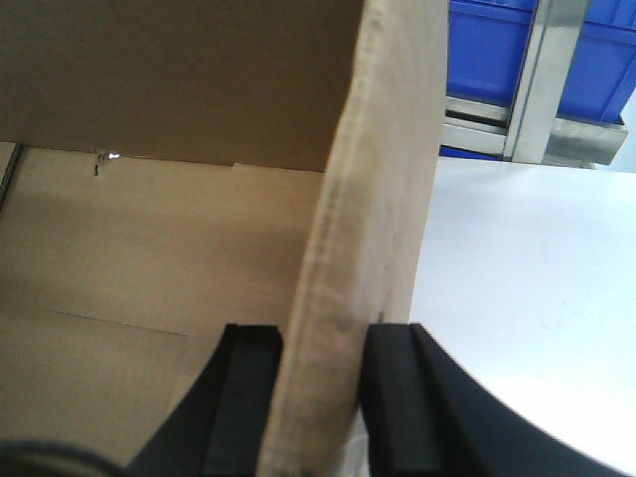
What is the distance between the camera and the box located at [219, 243]? Answer in inches. Just the number.
14.4

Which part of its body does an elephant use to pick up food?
An elephant uses its trunk to pick up food.

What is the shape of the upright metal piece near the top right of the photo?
It is long, straight and narrow.

i need the depth for pixel [389, 383]
Answer in inches. Just the number.
3.4

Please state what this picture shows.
The picture shows a close view of brown cardboard surfaces with dark gripper fingers at the bottom and bright blue objects in the background.

What's the depth of pixel [501, 69] in this frame? Answer in inches. Just the number.
27.2

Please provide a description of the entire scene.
Brown cardboard fills the left side of the view, and a blurred, tan, upright strip crosses the foreground near the middle. Two dark gripper fingers extend into the view from the bottom edge. A plain white surface lies on the right, with bright blue objects beyond it.

